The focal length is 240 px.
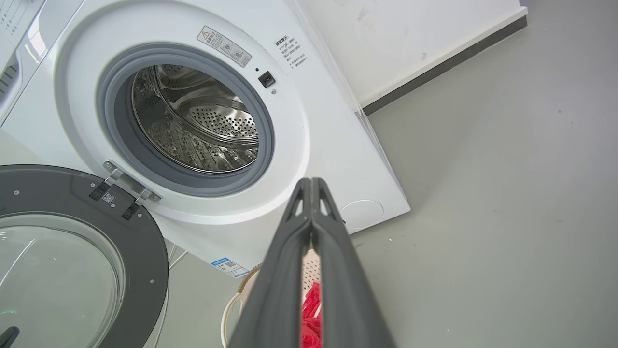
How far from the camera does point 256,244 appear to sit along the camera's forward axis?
694 millimetres

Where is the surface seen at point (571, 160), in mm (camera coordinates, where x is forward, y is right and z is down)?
(491, 582, -27)

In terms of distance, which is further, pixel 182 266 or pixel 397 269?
pixel 182 266

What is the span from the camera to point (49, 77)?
0.399 m

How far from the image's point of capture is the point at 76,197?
465 mm

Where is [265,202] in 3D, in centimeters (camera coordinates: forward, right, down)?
(60.2, -10.3, 7.6)

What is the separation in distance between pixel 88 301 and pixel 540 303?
32.97 inches

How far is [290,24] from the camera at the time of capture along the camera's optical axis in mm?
347

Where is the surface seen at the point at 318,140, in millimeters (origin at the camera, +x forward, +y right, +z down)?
(473, 24, -62)

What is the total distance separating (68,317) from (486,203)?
0.906m

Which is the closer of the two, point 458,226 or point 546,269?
point 546,269

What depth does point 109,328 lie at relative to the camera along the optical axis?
18.36 inches

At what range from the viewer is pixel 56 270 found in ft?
1.396

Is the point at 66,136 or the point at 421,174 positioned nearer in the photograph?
the point at 66,136

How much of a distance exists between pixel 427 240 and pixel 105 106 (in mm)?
748

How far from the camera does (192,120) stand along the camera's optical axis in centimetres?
87.9

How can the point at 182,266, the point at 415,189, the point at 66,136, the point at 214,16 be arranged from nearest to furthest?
1. the point at 214,16
2. the point at 66,136
3. the point at 415,189
4. the point at 182,266

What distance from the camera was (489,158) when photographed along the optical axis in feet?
2.019

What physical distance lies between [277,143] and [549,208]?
22.59 inches

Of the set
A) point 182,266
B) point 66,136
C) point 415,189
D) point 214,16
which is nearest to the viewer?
point 214,16

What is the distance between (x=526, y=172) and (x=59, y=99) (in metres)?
0.996

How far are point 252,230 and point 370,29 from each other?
2.691ft

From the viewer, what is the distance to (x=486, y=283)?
451 mm
